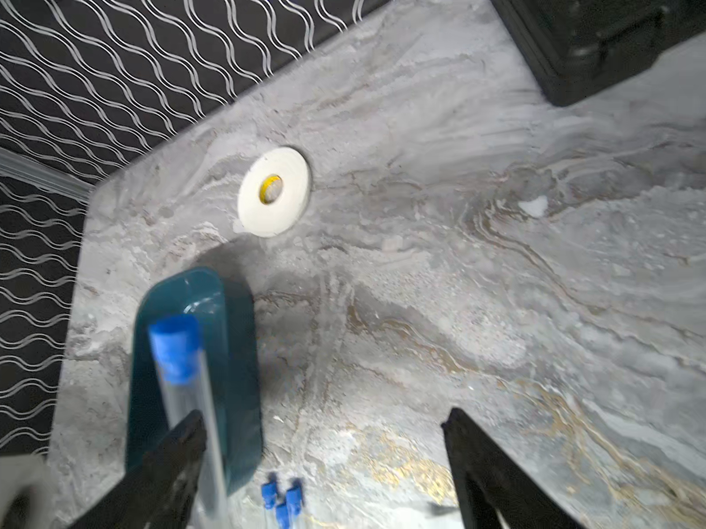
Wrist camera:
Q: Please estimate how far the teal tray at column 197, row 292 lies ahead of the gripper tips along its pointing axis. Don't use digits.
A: Two hundred ninety millimetres
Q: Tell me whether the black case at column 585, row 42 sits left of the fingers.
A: Nope
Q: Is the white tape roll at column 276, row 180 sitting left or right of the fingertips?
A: Left
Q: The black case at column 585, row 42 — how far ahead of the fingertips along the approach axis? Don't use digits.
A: One hundred ninety-nine millimetres
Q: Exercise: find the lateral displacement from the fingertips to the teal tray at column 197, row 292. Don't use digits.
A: Left one hundred eighty-six millimetres
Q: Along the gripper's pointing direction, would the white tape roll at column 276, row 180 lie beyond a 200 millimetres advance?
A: Yep
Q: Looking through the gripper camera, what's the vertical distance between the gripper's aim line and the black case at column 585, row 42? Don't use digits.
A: Up one hundred twenty-three millimetres
